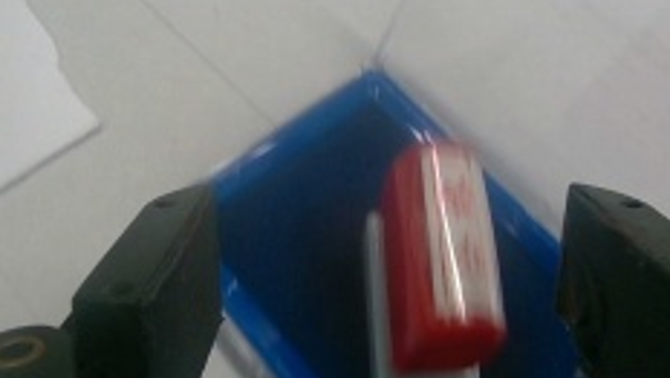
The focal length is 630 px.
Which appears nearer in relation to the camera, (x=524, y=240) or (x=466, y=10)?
(x=524, y=240)

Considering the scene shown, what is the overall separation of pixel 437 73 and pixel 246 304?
10.6cm

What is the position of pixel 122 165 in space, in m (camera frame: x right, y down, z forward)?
(-0.067, -0.007, 0.197)

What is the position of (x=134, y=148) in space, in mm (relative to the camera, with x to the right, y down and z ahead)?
(-64, -13, 200)

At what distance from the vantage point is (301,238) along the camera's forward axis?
0.564 ft

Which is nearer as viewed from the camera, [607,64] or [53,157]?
[53,157]

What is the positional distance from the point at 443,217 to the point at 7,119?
5.88 inches

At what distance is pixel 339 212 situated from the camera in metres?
0.176

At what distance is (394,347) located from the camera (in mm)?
141

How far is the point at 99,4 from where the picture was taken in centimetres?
22.7

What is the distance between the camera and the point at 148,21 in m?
0.224

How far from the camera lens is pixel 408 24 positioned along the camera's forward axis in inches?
8.95

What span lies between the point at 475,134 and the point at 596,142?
0.133 feet

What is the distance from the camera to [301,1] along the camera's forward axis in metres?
0.231

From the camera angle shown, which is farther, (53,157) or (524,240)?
(53,157)

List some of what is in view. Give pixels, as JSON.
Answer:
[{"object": "clear box", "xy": [642, 62]}]

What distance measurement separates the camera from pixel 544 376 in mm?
158

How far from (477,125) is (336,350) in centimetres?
9.2
